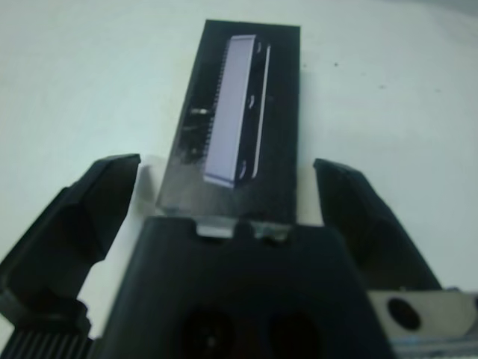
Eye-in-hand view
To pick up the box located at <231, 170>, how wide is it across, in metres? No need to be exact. Looks like 0.05 metres.
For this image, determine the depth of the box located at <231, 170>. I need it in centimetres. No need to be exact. 9 centimetres from the camera.
